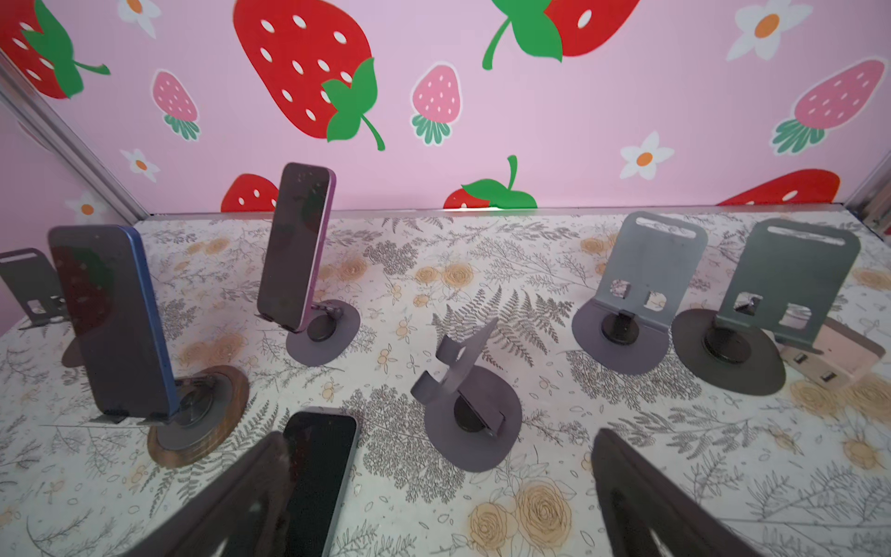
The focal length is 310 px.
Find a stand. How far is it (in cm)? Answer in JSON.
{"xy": [620, 329], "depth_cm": 30.7}
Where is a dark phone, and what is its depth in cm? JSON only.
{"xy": [320, 432], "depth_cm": 28.0}
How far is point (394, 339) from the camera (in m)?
0.347
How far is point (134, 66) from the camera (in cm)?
45.2
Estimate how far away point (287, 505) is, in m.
0.247
